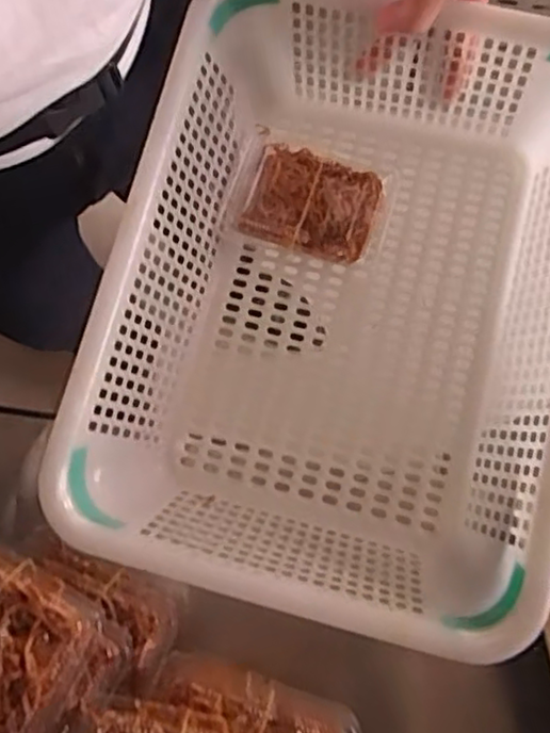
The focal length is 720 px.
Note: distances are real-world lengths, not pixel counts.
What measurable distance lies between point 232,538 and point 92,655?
0.323 feet

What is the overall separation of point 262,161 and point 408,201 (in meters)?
0.114

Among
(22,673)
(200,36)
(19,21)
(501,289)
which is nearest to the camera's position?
(19,21)

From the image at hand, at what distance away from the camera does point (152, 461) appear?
1.666ft

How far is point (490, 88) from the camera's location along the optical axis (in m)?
0.484

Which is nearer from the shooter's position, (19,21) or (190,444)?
(19,21)

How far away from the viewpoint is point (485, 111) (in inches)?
19.85

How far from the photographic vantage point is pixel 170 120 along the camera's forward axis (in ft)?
1.468

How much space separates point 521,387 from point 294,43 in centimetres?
28.8

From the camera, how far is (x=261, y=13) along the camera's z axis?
1.577 ft

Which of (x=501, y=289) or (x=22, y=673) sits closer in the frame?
(x=22, y=673)

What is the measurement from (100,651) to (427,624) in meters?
0.183

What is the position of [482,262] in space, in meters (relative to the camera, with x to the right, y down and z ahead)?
(0.154, -0.078, 0.517)

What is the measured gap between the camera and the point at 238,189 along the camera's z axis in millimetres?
519

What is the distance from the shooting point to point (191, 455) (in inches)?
20.57

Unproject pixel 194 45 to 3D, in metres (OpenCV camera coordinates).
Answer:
(-0.051, -0.211, 0.455)

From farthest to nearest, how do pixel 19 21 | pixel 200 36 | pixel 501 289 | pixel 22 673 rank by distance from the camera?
pixel 501 289 → pixel 200 36 → pixel 22 673 → pixel 19 21

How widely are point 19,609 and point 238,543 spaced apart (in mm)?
123

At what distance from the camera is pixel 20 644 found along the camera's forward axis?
0.403 metres

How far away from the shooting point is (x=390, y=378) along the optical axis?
52.0 centimetres

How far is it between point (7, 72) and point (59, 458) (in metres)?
0.209

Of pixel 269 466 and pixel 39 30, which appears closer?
pixel 39 30

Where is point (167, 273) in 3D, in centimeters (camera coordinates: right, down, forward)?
(-7.0, -6.4, 48.1)
